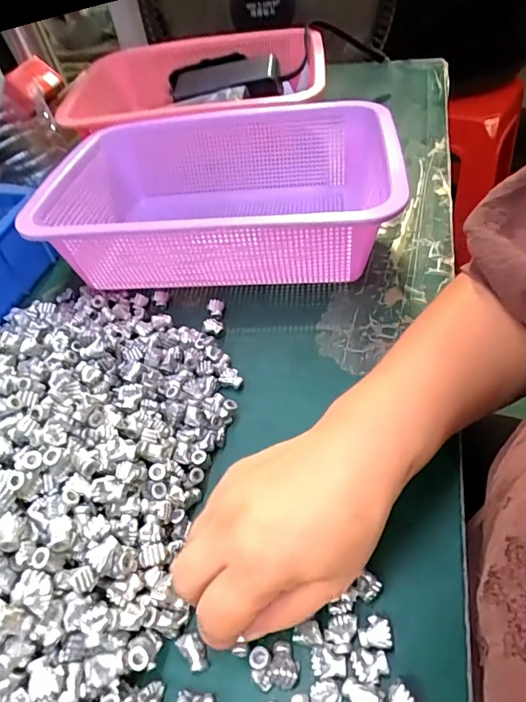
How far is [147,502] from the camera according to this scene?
10.76 inches

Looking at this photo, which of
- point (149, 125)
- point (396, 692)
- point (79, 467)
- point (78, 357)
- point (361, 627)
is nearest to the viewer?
point (396, 692)

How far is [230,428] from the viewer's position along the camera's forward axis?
13.01 inches

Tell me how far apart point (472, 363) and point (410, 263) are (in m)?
0.194

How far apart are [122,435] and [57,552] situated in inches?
2.94

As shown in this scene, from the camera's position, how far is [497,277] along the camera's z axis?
257 mm

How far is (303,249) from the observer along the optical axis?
0.353 m

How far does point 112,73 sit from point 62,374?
0.486m

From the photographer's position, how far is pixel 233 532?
20.5 centimetres

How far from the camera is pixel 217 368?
1.165 feet

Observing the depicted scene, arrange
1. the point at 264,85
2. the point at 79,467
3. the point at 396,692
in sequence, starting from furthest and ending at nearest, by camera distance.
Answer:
1. the point at 264,85
2. the point at 79,467
3. the point at 396,692

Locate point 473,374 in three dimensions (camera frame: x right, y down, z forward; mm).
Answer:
(108, 12, 243)

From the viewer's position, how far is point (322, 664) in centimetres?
22.8

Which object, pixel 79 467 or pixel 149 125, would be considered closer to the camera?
pixel 79 467

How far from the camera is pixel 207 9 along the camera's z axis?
77.5cm

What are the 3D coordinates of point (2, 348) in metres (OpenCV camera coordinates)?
(-0.178, -0.002, 0.323)

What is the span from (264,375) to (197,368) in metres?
0.052

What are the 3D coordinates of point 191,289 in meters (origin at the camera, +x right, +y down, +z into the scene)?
(-0.064, -0.055, 0.421)

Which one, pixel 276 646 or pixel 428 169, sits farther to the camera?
pixel 428 169

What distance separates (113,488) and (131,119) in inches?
15.92

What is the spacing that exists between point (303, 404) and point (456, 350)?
0.121m

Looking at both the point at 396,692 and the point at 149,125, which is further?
the point at 149,125

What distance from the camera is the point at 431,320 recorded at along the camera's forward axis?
10.97 inches
